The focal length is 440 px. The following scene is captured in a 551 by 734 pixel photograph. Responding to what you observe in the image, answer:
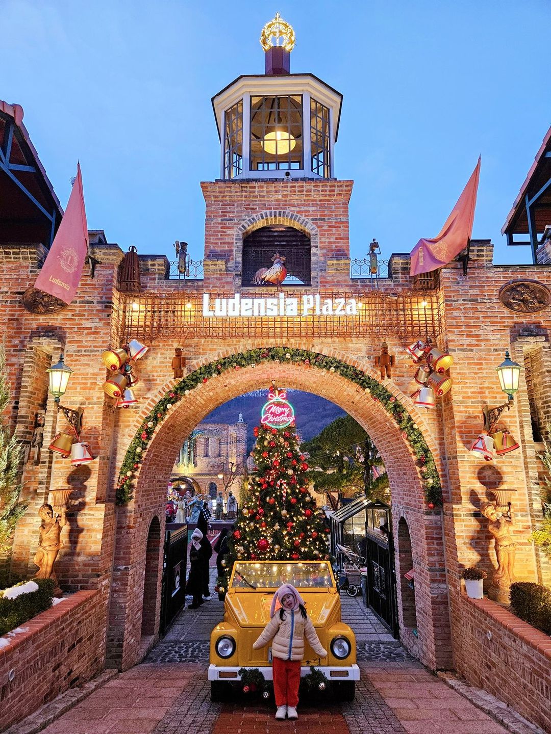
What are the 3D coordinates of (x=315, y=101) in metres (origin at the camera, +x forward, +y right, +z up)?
(10.21, 0.93, 6.18)

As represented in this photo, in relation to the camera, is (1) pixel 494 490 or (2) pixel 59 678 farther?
(1) pixel 494 490

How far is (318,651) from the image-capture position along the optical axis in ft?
15.4

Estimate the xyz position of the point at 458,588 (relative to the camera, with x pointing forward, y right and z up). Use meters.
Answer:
(6.50, 2.71, -3.29)

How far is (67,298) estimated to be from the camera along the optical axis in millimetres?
6801

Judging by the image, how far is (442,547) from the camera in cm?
706

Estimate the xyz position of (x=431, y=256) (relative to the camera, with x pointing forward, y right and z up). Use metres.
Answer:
(7.17, 2.54, 1.81)

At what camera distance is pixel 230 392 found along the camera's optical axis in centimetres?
918

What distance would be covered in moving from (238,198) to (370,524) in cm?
1012

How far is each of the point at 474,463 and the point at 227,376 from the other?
433 centimetres

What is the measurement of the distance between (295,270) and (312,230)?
6.07 feet

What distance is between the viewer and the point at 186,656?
7629 mm

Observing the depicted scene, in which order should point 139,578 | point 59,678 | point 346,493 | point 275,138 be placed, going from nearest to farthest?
1. point 59,678
2. point 139,578
3. point 275,138
4. point 346,493

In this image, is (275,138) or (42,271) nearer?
(42,271)

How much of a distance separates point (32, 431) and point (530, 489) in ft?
26.5

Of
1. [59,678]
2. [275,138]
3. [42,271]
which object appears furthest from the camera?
[275,138]

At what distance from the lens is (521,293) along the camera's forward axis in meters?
7.52

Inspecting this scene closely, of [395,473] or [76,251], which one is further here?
[395,473]

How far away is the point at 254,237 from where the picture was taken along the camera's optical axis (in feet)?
32.7

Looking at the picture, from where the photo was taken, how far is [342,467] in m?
20.8

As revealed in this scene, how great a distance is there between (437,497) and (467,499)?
1.74 feet

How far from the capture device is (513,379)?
20.9 ft

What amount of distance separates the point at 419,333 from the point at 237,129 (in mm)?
6704
